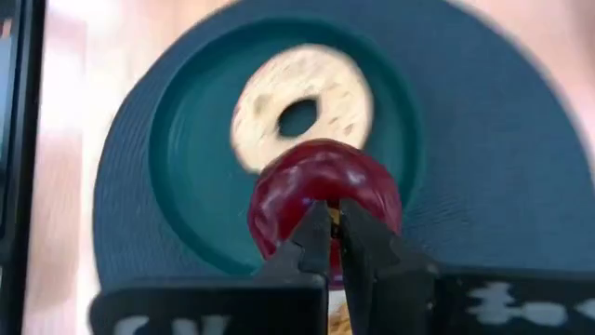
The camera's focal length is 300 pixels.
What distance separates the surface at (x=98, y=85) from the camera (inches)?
11.1 in

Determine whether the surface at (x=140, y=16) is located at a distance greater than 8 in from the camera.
yes

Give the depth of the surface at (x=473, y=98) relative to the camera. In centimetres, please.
23.8 cm

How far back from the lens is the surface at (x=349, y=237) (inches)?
3.1 in

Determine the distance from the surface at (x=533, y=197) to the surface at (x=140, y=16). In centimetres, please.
37.2 cm

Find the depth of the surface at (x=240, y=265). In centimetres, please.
21.2 cm

